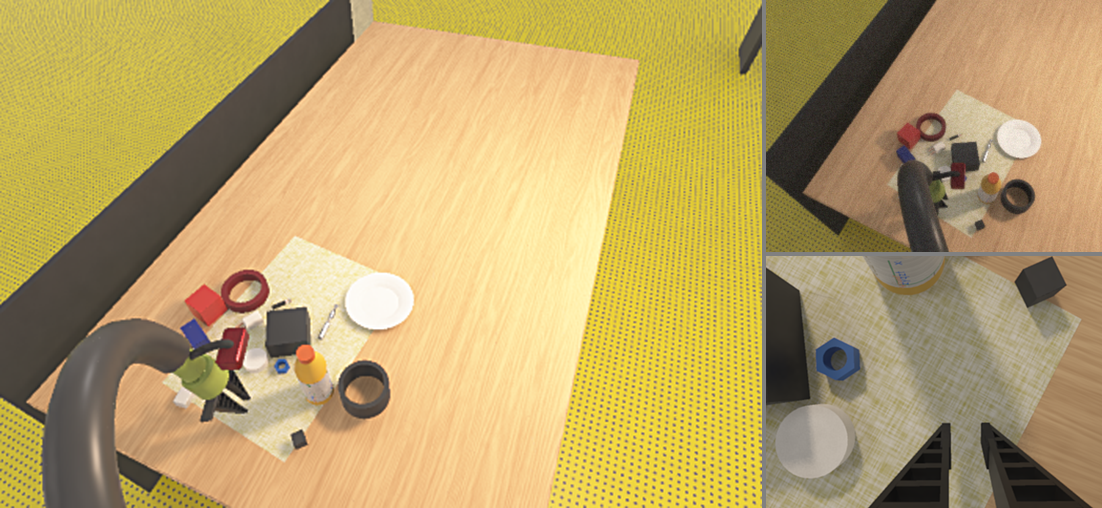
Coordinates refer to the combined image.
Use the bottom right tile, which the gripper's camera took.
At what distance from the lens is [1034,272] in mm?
175

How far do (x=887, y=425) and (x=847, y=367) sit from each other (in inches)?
1.94

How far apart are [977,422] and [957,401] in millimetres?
21

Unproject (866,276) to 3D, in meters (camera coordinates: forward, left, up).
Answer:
(0.201, 0.051, 0.079)

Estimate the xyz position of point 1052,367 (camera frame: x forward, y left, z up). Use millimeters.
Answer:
(195, -88, 11)

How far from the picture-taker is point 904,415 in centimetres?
19.7

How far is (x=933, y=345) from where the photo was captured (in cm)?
19.8

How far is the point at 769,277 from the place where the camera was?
16.6 centimetres

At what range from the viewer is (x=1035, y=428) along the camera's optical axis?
19.4 cm

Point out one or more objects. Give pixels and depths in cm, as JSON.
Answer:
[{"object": "cap", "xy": [815, 440], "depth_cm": 18.3}, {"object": "nut", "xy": [827, 356], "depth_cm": 19.2}, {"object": "cube", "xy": [1039, 281], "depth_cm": 17.4}]

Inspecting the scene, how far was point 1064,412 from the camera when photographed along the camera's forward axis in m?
0.19

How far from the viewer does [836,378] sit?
0.19 meters

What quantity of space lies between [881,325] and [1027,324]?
0.11 metres

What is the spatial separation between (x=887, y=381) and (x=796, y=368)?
0.197ft

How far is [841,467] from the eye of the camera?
198mm
